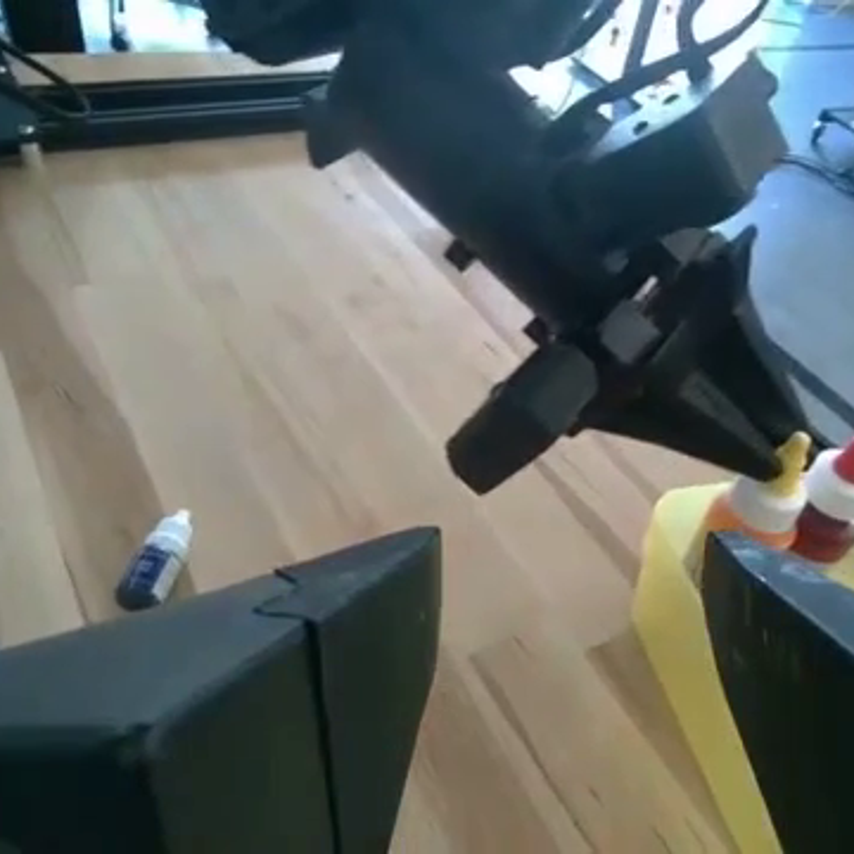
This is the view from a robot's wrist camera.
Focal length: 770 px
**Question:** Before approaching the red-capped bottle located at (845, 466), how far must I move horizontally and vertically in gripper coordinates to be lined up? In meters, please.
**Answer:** Go 0.121 m to the right and 0.065 m down.

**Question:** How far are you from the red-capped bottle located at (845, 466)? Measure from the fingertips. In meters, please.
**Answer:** 0.230 m in a straight line.

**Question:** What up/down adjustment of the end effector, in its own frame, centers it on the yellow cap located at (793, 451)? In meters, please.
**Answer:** For the arm to point straight at the yellow cap located at (793, 451), its up/down shift in the tool frame is 0.053 m down.

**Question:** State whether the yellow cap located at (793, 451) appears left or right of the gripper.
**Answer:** The answer is right.

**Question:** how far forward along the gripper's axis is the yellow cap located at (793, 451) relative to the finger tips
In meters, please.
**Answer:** I'd say 0.168 m.

